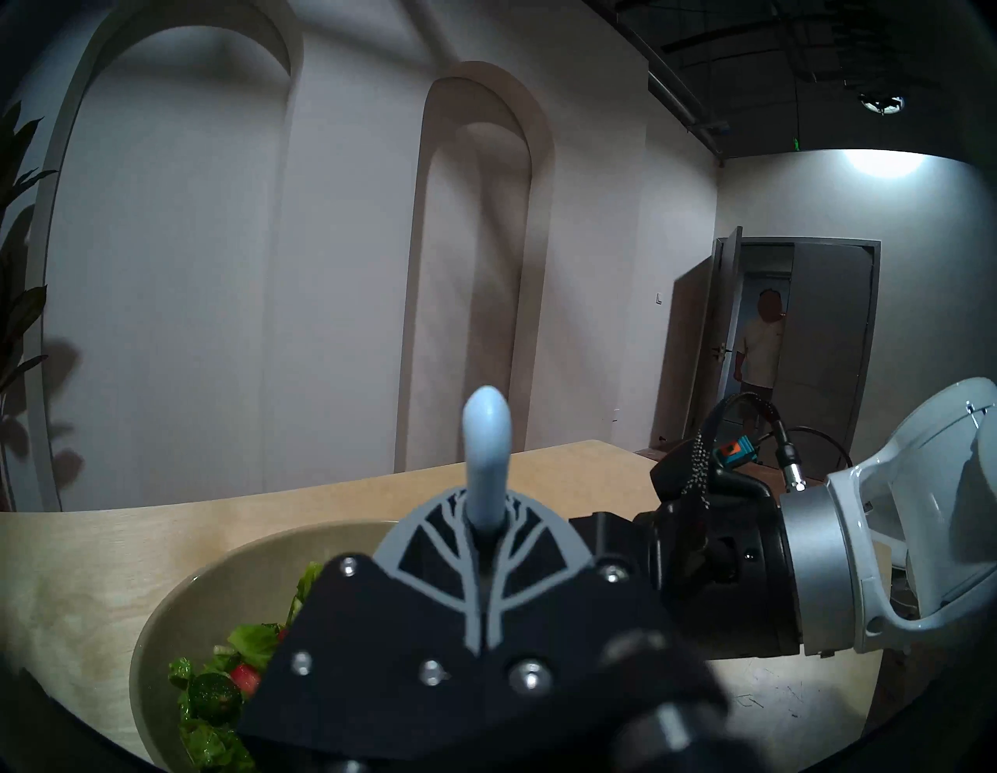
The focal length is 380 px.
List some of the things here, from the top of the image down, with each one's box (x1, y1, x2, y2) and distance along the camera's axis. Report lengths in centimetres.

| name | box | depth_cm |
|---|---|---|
| gray door | [685, 226, 742, 436] | 369.0 |
| gray door | [773, 243, 872, 477] | 303.5 |
| beige bowl | [129, 522, 394, 773] | 21.1 |
| green lettuce | [228, 625, 279, 672] | 16.4 |
| green lettuce | [200, 653, 242, 674] | 15.1 |
| green lettuce | [169, 657, 193, 690] | 13.0 |
| red tomato piece | [229, 664, 261, 698] | 14.3 |

